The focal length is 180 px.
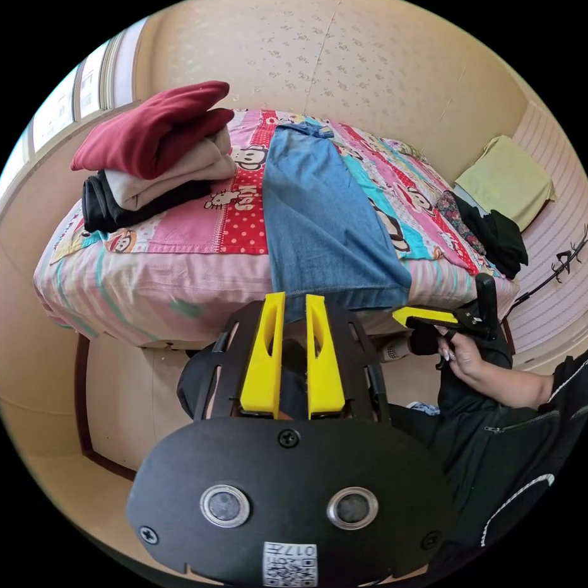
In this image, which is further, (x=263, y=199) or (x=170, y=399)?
(x=170, y=399)

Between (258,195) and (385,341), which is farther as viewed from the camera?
(385,341)

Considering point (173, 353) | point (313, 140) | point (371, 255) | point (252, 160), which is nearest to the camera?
point (371, 255)

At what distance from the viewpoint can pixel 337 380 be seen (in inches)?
2.71

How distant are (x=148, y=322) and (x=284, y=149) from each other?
66.5 centimetres

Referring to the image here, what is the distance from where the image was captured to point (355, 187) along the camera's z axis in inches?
17.34

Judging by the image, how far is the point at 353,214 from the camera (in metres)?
0.360

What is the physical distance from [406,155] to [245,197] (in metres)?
1.783

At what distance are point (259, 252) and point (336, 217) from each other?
177 millimetres

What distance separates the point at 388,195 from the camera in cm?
53.1

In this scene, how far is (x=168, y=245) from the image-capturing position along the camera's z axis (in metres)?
0.251

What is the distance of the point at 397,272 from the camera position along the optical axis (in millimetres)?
319

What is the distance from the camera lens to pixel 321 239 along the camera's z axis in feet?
1.008

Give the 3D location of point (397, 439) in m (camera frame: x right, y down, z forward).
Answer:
(0.035, 0.049, 0.041)

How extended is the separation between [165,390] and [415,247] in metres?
1.192

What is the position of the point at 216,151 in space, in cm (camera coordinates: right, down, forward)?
(-15.5, -28.6, 27.1)

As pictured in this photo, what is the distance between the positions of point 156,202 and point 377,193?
61.8 centimetres

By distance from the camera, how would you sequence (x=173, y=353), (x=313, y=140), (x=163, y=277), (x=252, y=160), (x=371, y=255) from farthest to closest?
(x=173, y=353)
(x=313, y=140)
(x=252, y=160)
(x=371, y=255)
(x=163, y=277)

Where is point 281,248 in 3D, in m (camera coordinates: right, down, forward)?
(-0.021, -0.074, 0.288)

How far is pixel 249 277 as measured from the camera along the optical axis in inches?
11.05

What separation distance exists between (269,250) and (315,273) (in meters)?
0.086

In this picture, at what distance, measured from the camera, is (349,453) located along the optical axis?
0.130 feet

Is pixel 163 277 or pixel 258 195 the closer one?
pixel 163 277
